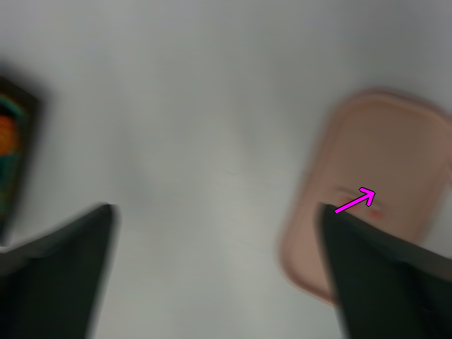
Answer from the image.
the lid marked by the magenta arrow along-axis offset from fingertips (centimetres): 8.9
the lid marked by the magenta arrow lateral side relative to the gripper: right
